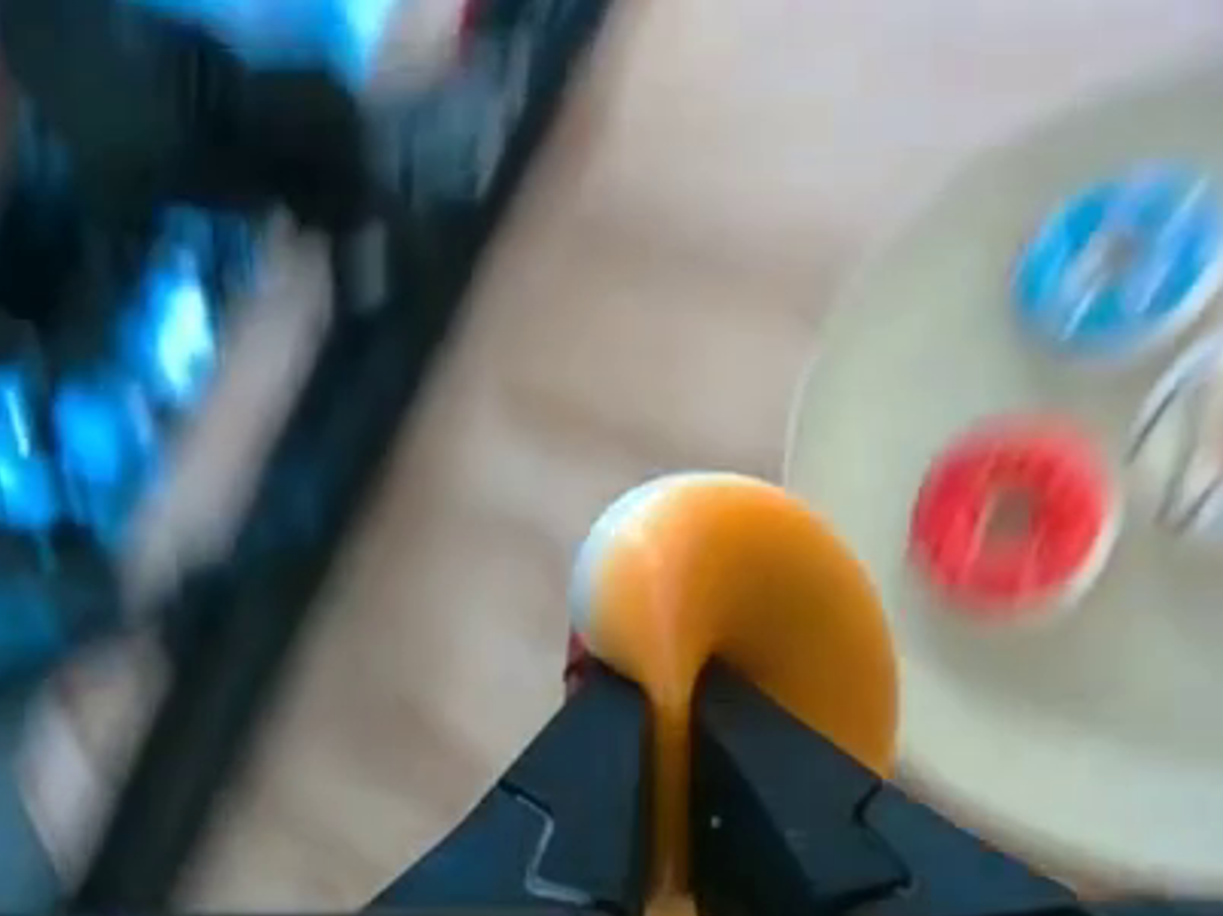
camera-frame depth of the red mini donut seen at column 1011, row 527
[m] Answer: around 0.24 m
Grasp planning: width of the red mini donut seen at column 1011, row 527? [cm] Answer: around 5 cm
